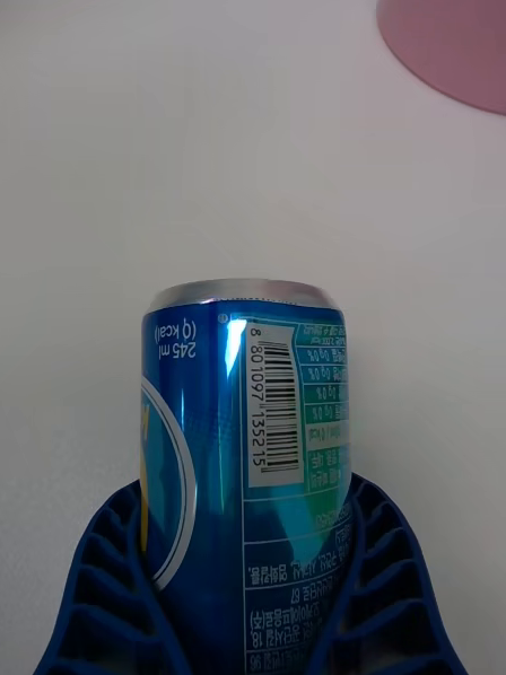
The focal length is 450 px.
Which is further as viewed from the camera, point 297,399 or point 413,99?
point 413,99

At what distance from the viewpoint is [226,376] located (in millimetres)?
98

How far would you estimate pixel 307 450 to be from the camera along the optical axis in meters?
0.101

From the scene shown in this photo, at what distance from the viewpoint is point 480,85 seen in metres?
0.240

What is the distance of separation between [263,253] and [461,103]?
15.8cm

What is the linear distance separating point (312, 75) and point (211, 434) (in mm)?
232

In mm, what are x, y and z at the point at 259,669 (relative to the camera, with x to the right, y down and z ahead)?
(1, 70, 92)

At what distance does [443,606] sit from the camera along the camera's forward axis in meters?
0.148

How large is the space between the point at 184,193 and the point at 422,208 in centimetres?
11.5

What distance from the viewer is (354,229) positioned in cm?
20.8

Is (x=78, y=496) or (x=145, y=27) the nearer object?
(x=78, y=496)

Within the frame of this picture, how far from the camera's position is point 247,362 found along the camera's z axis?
99 mm

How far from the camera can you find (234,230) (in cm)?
20.1

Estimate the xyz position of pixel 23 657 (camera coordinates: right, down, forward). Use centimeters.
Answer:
(-7.0, 9.7, 13.2)

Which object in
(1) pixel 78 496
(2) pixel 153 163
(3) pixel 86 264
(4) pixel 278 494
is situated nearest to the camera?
(4) pixel 278 494

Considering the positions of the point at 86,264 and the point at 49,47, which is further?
the point at 49,47

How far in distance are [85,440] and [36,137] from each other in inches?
6.01

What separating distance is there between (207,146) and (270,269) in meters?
0.077

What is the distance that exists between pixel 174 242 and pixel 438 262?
4.76 inches

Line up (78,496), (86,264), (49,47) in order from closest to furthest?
(78,496), (86,264), (49,47)

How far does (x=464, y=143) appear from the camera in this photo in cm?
23.8

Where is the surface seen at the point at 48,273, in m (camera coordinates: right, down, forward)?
(-0.086, -0.027, 0.184)

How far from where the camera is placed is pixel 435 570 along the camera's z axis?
15.3 centimetres
